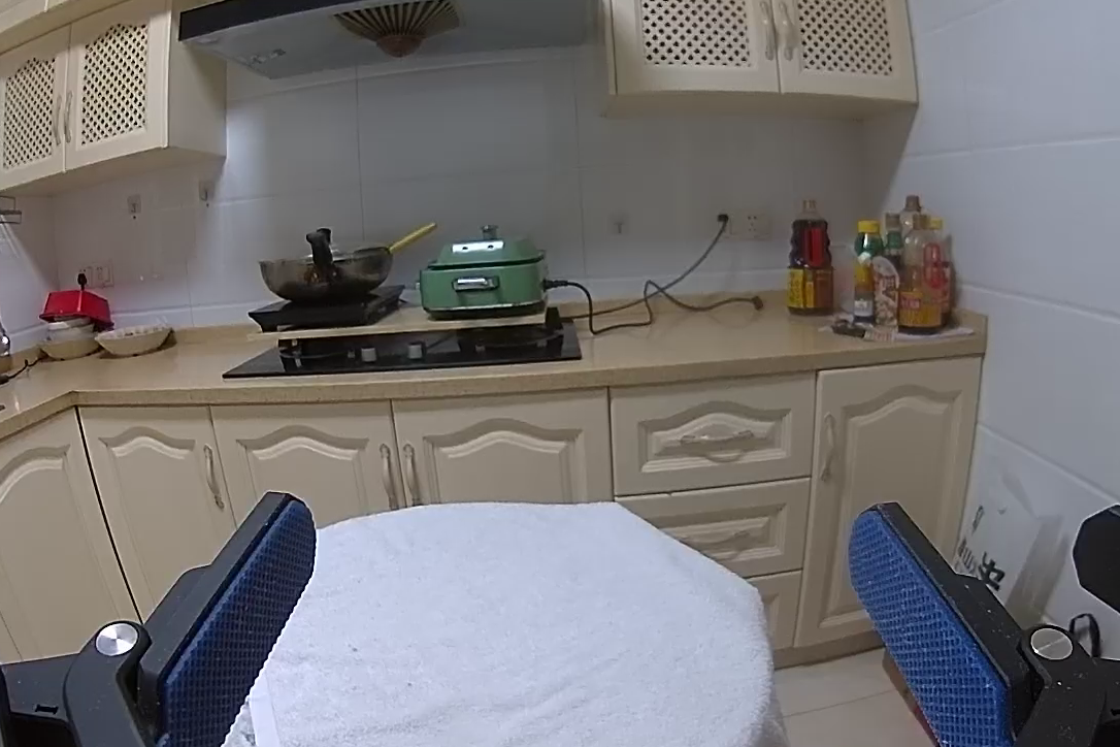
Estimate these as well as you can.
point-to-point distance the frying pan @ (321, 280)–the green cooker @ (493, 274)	0.4 metres.
